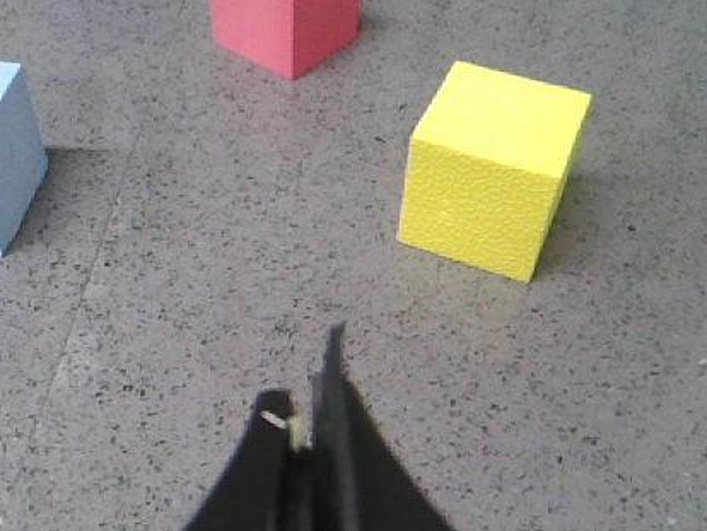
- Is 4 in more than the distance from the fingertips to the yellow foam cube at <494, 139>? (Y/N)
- N.
